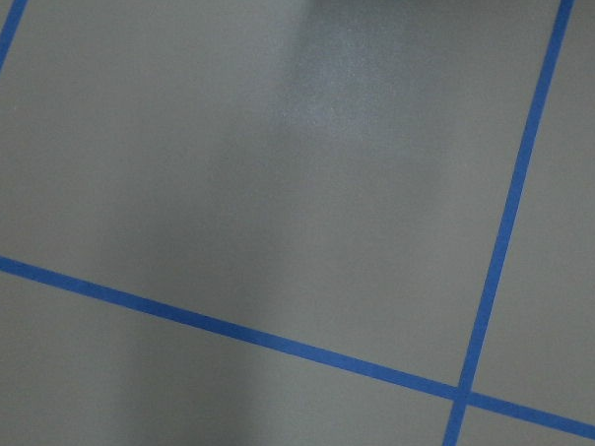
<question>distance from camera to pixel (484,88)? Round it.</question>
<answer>around 0.35 m</answer>
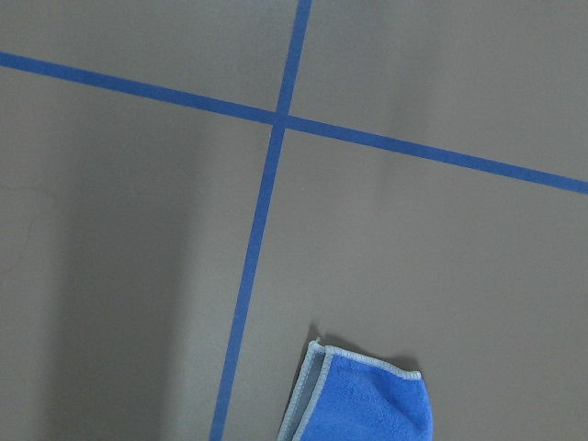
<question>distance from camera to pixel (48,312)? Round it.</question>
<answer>around 0.33 m</answer>
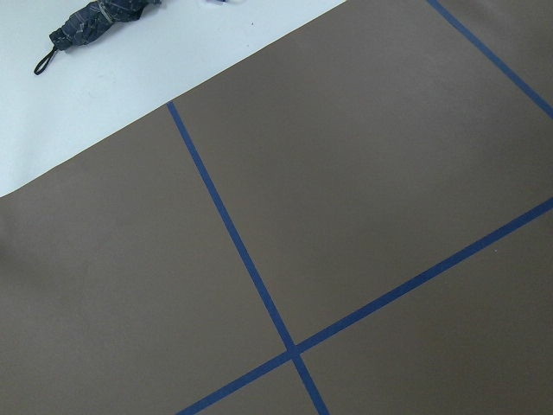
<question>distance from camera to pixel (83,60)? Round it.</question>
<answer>around 0.83 m</answer>
